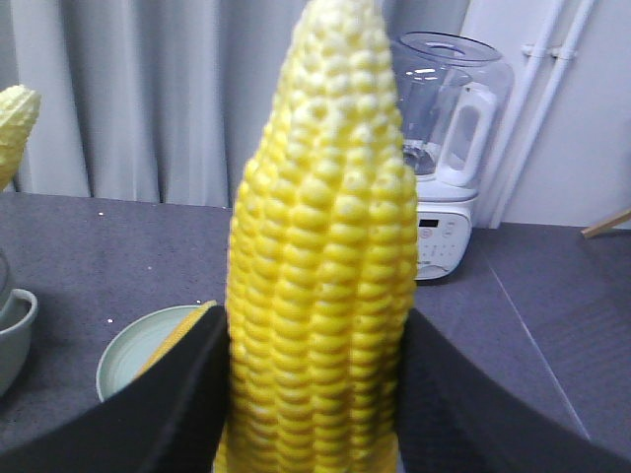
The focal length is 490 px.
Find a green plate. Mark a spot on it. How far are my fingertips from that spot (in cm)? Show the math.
Where the fingertips would meet: pixel (318, 339), depth ≈ 12.0 cm
Green plate: pixel (132, 347), depth ≈ 63.0 cm
Ahead = object depth - fingertip depth = 63.0 - 12.0 = 51.0 cm
Right of the fingertips ≈ -23.9 cm
Down from the fingertips ≈ 13.7 cm
Straight-line distance = √(ahead² + right² + down²) = √(51.0² + (-23.9)² + 13.7²) = 58.0 cm
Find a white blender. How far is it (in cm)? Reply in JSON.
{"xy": [455, 81], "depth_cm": 72.2}
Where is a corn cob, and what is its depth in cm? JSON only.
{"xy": [14, 99], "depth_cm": 20.1}
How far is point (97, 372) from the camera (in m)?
0.606
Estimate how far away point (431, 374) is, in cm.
8.6
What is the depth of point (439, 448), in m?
0.064
